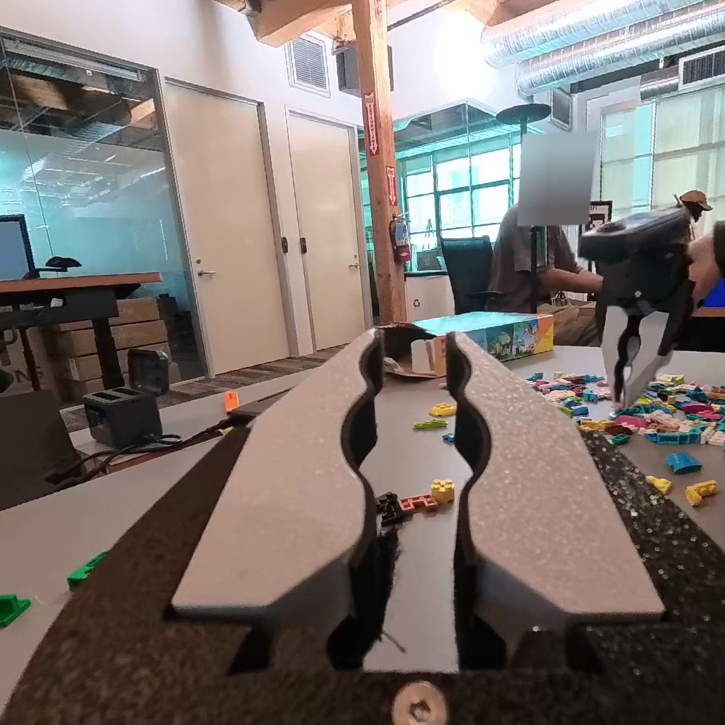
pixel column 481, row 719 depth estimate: 4.6 centimetres
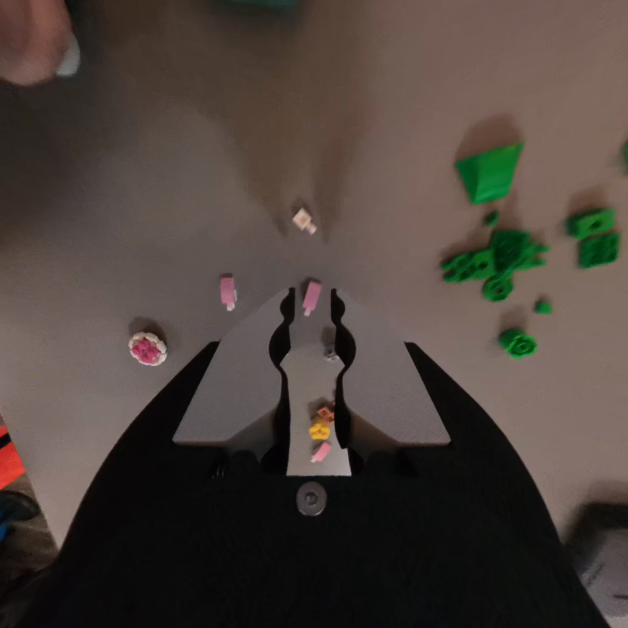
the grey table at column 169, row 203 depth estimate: 16.2 centimetres
